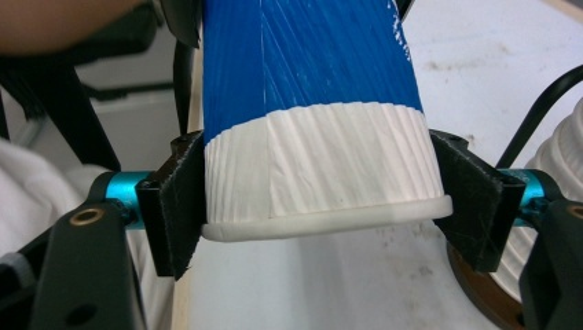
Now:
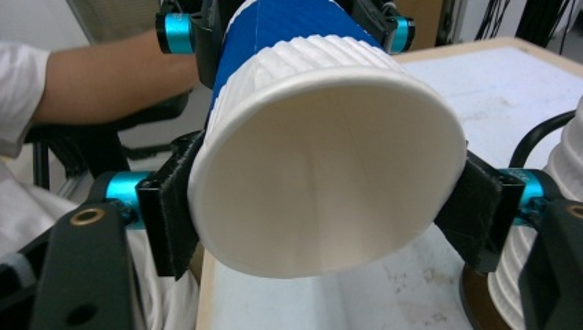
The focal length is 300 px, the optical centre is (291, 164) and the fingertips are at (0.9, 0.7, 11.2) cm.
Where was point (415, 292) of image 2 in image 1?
[403, 246]
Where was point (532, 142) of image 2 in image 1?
[558, 92]
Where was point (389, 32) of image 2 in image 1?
out of view
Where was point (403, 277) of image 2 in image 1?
[391, 231]
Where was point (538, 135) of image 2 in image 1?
[566, 84]
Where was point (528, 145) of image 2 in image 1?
[553, 95]
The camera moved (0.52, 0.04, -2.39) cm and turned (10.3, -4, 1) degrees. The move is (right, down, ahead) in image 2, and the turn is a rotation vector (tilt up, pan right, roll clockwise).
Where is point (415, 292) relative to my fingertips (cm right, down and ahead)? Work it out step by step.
In image 1: (403, 246)
Lens distortion: small
Without the rotation = (403, 246) rotated by (-10.3, 4, -1) degrees = (439, 309)
Parallax in x = 439 - 415 = 24 px
Pixels from centre = 439 - 291 = 148 px
Depth = (focal length × move right - pixels from centre × move ahead) / parallax = (300 × 0.52 - 148 × (-2.39)) / 24 = (156 - (-353.72)) / 24 = 509.72 / 24 = 21.2 cm
Right of the camera = (x - centre x) × depth / focal length = (415 - 291) × 21.2 / 300 = 8.8 cm
Down from the camera = (y - centre y) × depth / focal length = (292 - 164) × 21.2 / 300 = 9.0 cm
From the fingertips = (right, down, depth) - fingertips = (8.8, 9.0, 21.2) - (0.9, 0.7, 11.2) = (7.9, 8.3, 10.0) cm
Between the fingers? no
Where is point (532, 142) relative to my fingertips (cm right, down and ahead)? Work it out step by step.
In image 1: (558, 92)
Lens distortion: small
Without the rotation = (558, 92) rotated by (-10.3, 4, -1) degrees = (588, 139)
Parallax in x = 588 - 532 = 56 px
Pixels from centre = 588 - 291 = 297 px
Depth = (focal length × move right - pixels from centre × move ahead) / parallax = (300 × 0.52 - 297 × (-2.39)) / 56 = (156 - (-709.83)) / 56 = 865.83 / 56 = 15.5 cm
Right of the camera ≈ 12.6 cm
Down from the camera ≈ -1.2 cm
From the fingertips = (right, down, depth) - fingertips = (12.6, -1.2, 15.5) - (0.9, 0.7, 11.2) = (11.7, -1.9, 4.3) cm
Between the fingers? no
